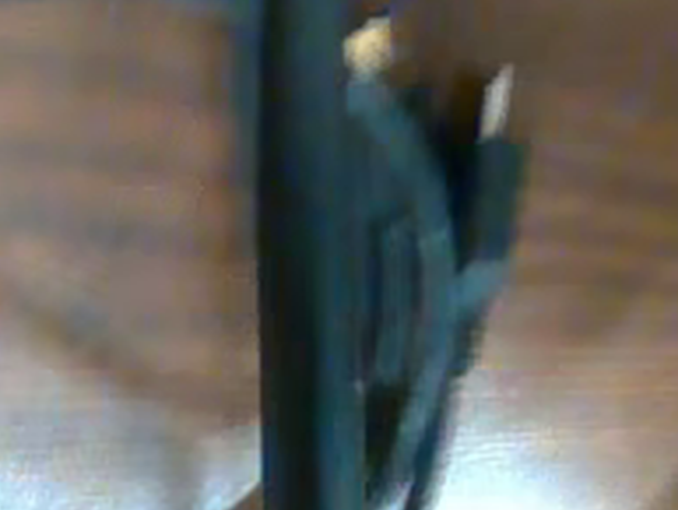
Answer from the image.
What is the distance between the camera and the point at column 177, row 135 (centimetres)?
The camera is 16.9 centimetres from the point at column 177, row 135.
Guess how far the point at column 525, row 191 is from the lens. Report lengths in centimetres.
21.5 centimetres.
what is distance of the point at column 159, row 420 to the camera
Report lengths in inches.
Close to 7.2 inches.
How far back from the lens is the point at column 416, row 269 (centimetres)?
Roughly 19.5 centimetres from the viewpoint.
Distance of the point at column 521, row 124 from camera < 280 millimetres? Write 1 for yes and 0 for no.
1
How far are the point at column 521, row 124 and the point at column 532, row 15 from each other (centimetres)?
Looks like 2.0 centimetres.
